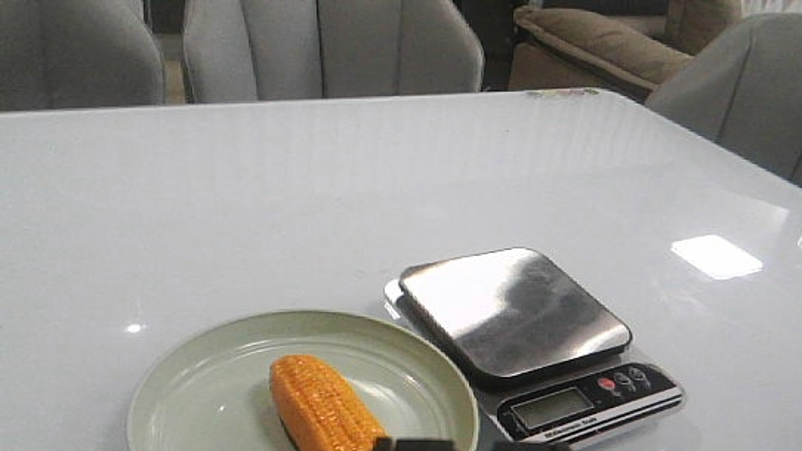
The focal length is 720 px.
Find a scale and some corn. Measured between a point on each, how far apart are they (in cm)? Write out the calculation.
Scale: pixel (554, 368), depth ≈ 48.9 cm
Corn: pixel (333, 429), depth ≈ 39.5 cm
Offset across the image ≈ 13.3 cm
Depth offset = 48.9 - 39.5 = 9.4 cm
Distance = √(offset across the image² + depth offset²) = √(13.3² + 9.4²) = 16.3 cm
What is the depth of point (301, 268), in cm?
60.4
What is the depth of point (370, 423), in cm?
40.4
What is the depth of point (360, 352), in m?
0.506
